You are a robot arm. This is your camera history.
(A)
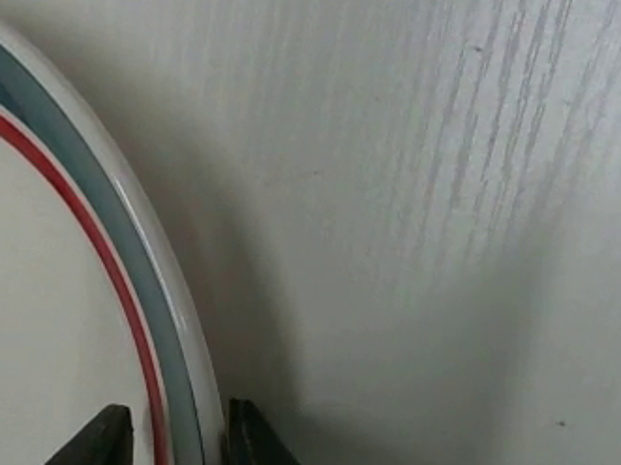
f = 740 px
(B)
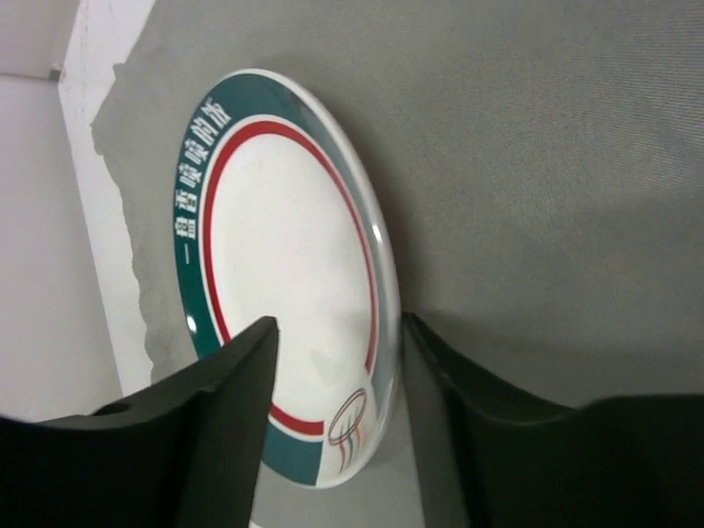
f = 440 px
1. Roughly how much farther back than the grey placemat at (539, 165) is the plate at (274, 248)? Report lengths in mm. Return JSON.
{"value_mm": 105}
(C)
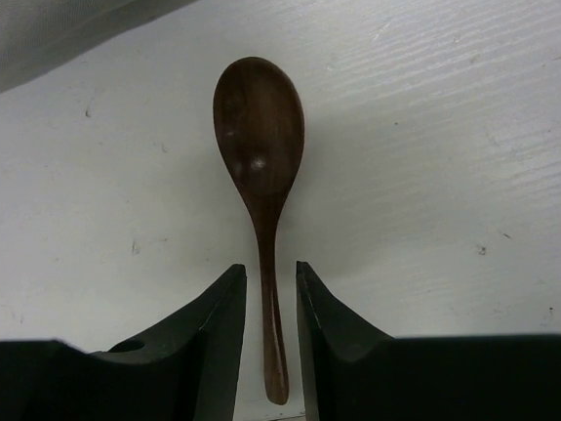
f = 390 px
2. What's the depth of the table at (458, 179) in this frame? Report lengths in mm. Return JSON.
{"value_mm": 144}
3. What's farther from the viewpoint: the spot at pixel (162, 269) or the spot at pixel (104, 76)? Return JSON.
{"value": "spot at pixel (162, 269)"}
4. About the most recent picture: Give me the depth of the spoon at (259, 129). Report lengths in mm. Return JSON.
{"value_mm": 133}
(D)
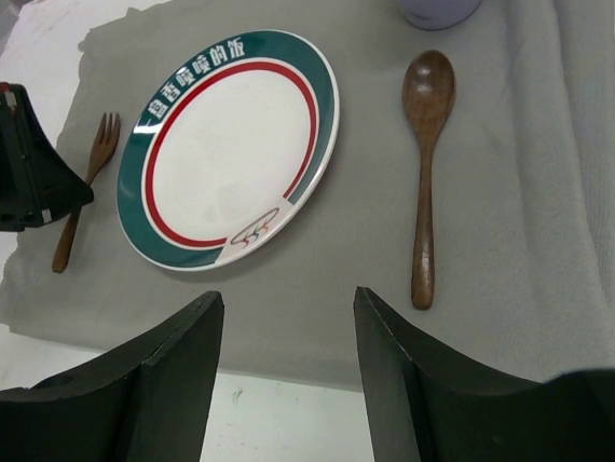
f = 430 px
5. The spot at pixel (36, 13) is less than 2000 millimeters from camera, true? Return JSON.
{"value": true}
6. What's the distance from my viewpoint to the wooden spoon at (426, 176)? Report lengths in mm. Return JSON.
{"value_mm": 249}
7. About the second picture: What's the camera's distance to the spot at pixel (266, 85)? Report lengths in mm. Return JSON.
{"value_mm": 181}
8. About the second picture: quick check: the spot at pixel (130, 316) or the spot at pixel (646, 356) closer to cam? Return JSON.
{"value": "spot at pixel (646, 356)"}
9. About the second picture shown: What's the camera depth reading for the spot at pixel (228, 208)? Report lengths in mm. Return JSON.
{"value_mm": 256}
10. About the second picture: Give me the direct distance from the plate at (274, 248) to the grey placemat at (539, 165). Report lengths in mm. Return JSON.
{"value_mm": 142}
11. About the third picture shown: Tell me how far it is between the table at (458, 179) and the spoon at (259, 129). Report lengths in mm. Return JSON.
{"value_mm": 76}
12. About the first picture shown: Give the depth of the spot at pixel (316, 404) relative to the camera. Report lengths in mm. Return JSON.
{"value_mm": 141}
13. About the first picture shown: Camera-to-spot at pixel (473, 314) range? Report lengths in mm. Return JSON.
{"value_mm": 127}
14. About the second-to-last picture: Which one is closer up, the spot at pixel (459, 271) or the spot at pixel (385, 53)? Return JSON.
{"value": "spot at pixel (385, 53)"}
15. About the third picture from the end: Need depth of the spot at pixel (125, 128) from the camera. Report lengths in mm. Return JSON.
{"value_mm": 344}
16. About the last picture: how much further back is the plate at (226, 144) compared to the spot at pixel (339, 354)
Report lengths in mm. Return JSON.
{"value_mm": 94}
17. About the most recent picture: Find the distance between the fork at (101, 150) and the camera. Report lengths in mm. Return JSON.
{"value_mm": 406}
